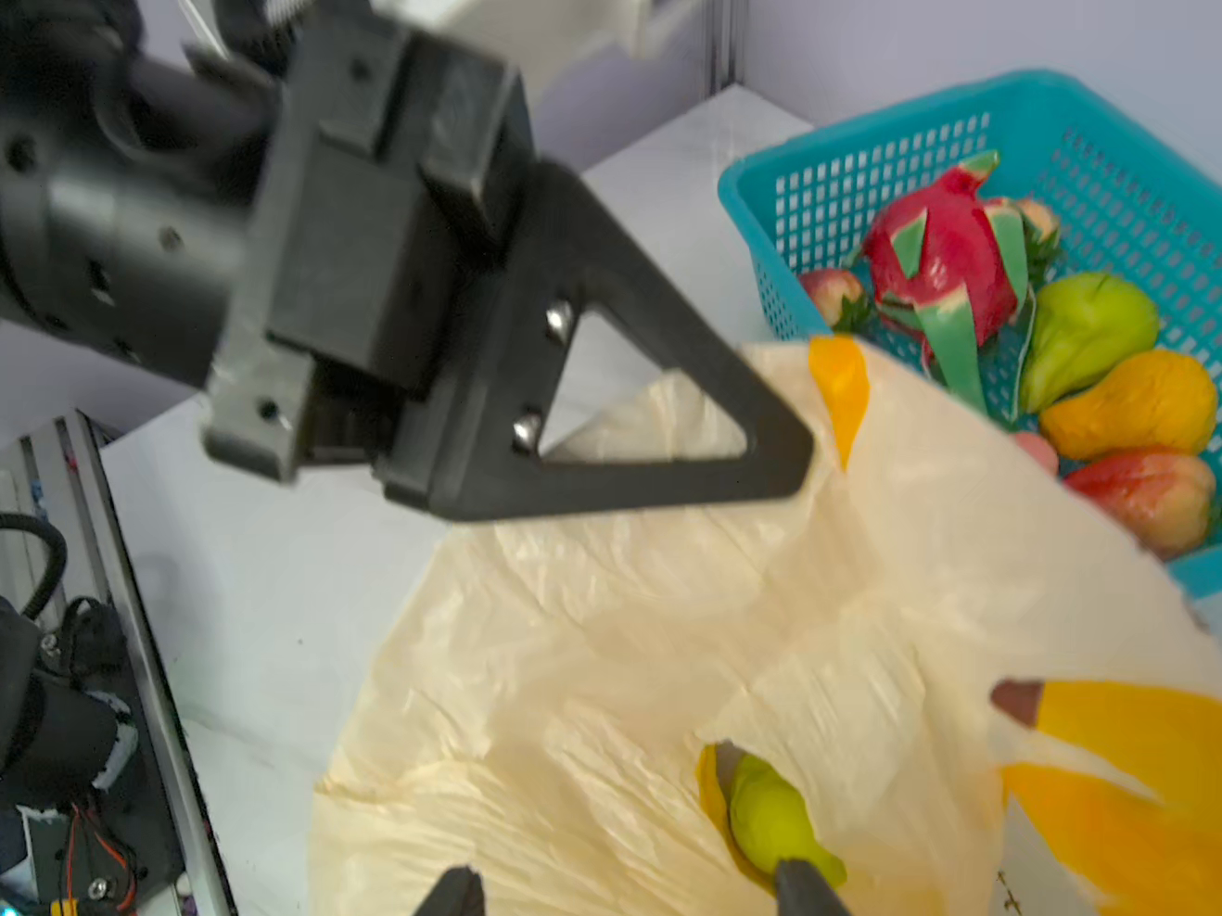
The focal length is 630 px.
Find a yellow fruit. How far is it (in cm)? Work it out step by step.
Position in the image: (1152, 403)
Endpoints: (1126, 359), (1130, 448)
Apparent size = √((1130 − 1126)² + (448 − 359)²) = 89 px
Real size ≈ 5.1 cm
Depth = focal length × real size / apparent size = 630 × 5.1 / 89 = 36.1 cm
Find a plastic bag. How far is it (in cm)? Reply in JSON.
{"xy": [522, 705], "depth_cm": 15.3}
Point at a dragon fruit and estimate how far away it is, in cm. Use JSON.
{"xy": [942, 248], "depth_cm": 39.9}
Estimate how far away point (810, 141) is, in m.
0.43
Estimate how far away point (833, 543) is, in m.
0.14
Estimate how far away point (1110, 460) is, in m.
0.37
